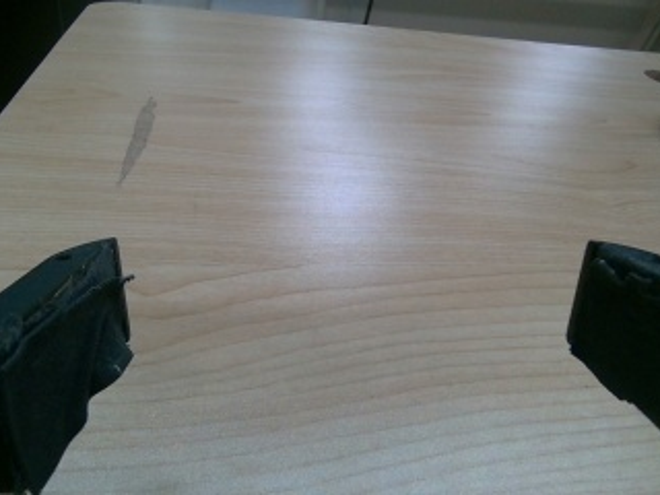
### How far from point <430, 341> is point <642, 440> (inches)? No need to be exact. Answer in JSON.
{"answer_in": 3}

### How far does the camera sit from point <642, 440> (inches)? No need to be exact. Answer in JSON.
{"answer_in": 6}

### Estimate how far from the lens point <430, 341> is. In inches, please. No need to be exact. Answer in JSON.
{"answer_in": 6}

### So how much further back is point <285, 36> than point <601, 199>, then (inches)? No need to be exact. Answer in JSON.
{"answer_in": 5}

